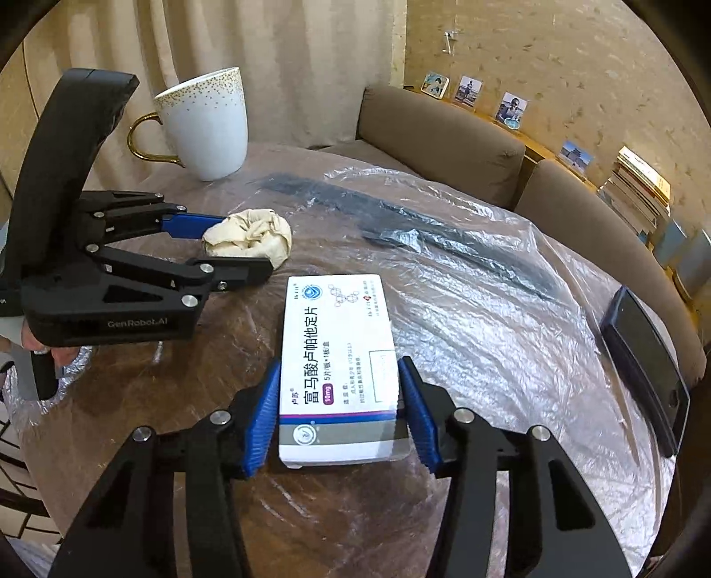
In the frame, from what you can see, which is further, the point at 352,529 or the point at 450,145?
the point at 450,145

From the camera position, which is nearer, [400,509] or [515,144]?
[400,509]

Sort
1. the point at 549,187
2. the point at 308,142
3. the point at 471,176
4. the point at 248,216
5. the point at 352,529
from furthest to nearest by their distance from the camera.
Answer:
the point at 308,142 > the point at 471,176 > the point at 549,187 > the point at 248,216 > the point at 352,529

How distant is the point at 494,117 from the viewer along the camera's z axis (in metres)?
0.86

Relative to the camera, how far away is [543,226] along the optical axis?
2.302 feet

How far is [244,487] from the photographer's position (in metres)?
0.10

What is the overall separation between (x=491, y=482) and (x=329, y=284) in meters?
0.10

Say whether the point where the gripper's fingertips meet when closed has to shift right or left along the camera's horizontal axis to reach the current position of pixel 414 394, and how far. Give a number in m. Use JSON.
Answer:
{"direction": "right", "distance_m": 0.023}

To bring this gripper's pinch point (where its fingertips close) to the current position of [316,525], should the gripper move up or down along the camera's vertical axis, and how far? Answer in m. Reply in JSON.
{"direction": "down", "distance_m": 0.066}

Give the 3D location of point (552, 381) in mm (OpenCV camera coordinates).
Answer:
(128, 50, 126)

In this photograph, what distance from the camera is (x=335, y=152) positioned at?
1.29 m

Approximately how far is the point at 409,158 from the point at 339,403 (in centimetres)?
127.9

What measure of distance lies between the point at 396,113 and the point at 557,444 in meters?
1.41

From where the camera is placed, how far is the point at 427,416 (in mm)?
76

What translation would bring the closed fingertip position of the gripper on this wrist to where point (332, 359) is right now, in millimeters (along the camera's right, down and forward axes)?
(-5, -14, -26)

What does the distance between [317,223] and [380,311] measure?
115mm

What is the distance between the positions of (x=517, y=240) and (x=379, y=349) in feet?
0.56

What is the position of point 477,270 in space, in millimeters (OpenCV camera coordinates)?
(93, -21, 174)

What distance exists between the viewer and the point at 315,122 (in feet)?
4.02

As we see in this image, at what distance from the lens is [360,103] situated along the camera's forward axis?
125.4 centimetres

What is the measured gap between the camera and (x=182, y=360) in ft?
0.44

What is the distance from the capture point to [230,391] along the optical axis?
5.02 inches

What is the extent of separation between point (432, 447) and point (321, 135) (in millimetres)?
1569

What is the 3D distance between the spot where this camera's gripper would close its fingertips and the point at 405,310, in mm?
55

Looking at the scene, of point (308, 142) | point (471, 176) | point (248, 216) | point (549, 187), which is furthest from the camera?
point (308, 142)

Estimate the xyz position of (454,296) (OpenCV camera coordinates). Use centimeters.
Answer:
(7.0, -0.2, 16.3)

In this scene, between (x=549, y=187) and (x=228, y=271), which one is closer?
(x=228, y=271)
